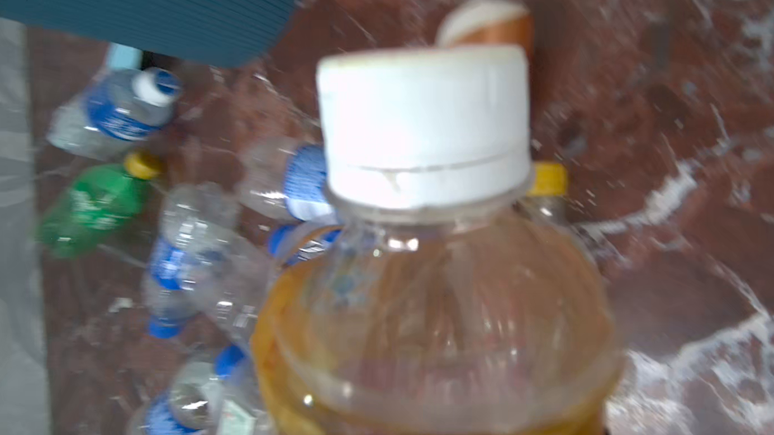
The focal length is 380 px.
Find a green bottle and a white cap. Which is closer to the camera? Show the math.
Green bottle: at (105, 195), depth ≈ 41.8 cm
White cap: at (154, 84), depth ≈ 37.5 cm
Depths: 37.5 < 41.8
Answer: white cap
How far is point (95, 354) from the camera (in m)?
0.500
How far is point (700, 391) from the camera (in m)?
0.219
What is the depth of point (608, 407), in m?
0.239
